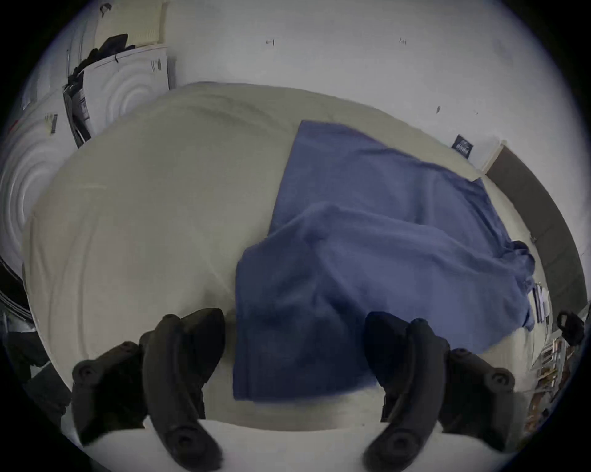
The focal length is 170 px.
The spot at pixel (277, 136) sits 22.3 cm from the camera.
The spot at pixel (242, 211) and the spot at pixel (330, 165) are 12.1 cm apart.
From the spot at pixel (277, 136) to the spot at pixel (211, 226) it is 17.2 cm.
The distance between the camera and the spot at pixel (211, 226) comes out to 12.3 cm.
The straight-line distance between the spot at pixel (283, 111) and the spot at pixel (235, 141) is 18.3 cm.
The spot at pixel (235, 141) lies at roughly 20.2 cm from the camera.
Relative to the camera, the spot at pixel (330, 165) sits at a depth of 19.4 cm.
The depth at the spot at pixel (242, 211) is 13.5 cm.
